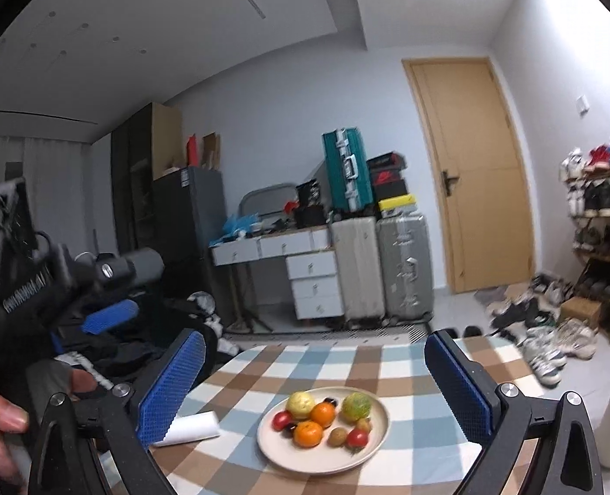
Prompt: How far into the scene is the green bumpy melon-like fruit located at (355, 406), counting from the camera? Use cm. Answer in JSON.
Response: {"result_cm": 36.7}

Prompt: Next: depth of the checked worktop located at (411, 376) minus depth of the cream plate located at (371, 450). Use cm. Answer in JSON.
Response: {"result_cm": 18.8}

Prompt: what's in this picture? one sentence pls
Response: A gripper with two blue-padded fingers faces a plate of assorted fruit on a checked tablecloth, with suitcases, a white desk, a wooden door and shoes behind.

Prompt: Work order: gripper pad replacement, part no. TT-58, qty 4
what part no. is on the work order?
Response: TT-58

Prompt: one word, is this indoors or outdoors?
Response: Indoors

